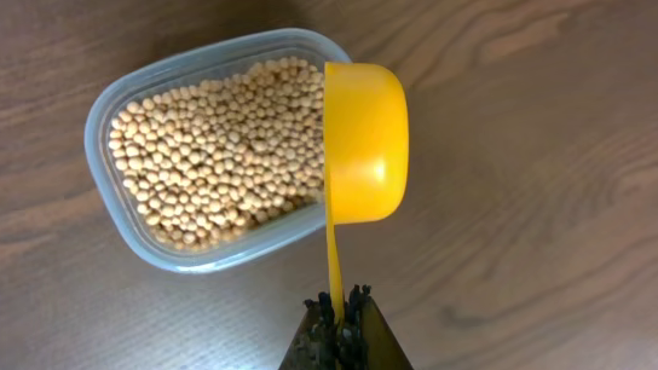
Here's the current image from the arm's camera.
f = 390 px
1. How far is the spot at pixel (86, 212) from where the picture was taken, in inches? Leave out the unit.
10.4
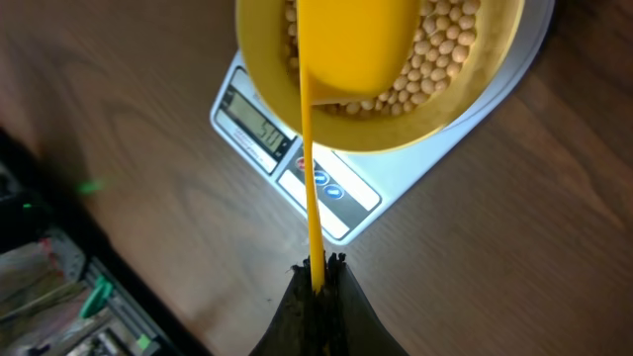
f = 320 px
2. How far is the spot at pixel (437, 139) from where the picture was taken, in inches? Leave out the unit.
7.4
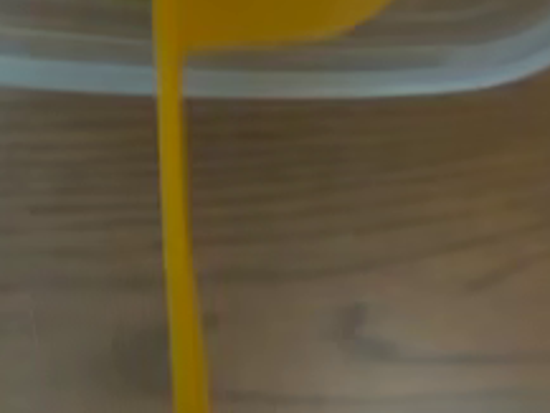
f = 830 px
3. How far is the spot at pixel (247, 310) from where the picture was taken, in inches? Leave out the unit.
10.6
